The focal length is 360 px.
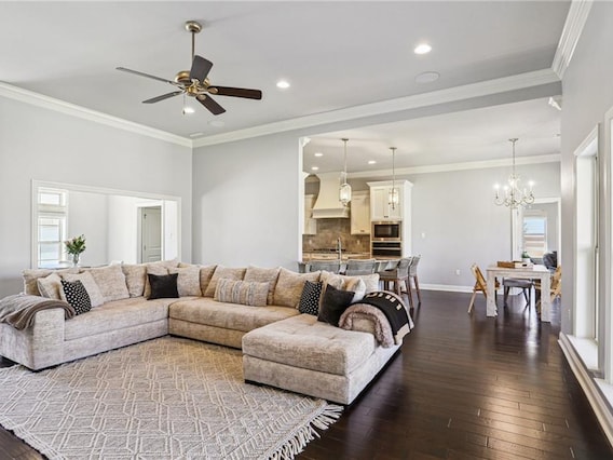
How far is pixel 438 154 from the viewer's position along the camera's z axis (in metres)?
7.58

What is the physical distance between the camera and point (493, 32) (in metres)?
3.33

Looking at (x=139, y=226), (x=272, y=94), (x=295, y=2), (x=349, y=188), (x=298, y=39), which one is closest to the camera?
(x=295, y=2)

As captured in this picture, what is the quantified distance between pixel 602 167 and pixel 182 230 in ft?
21.6

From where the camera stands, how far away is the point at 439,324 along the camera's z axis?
17.1 ft

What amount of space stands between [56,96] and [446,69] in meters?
5.18

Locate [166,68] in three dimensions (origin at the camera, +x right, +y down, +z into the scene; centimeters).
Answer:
(-162, -187, 415)

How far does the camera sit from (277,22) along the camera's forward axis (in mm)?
3218

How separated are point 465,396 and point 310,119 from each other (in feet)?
14.7

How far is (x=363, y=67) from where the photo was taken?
406cm

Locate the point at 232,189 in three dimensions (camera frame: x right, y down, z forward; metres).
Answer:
(-1.40, -0.77, 6.78)

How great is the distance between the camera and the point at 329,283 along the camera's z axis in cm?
403

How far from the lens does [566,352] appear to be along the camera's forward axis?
12.3 feet

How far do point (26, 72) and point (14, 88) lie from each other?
0.61m

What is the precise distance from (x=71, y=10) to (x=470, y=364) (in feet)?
16.1

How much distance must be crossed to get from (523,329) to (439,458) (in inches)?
139

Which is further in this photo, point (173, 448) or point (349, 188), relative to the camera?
point (349, 188)

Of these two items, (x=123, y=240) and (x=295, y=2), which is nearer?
(x=295, y=2)

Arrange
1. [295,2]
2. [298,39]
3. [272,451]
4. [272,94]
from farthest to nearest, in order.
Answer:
[272,94] → [298,39] → [295,2] → [272,451]

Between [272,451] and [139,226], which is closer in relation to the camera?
[272,451]

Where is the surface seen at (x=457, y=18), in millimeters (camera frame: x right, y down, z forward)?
(1326, -1856, 3118)

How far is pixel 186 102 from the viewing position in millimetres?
5166

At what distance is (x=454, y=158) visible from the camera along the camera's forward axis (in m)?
7.87
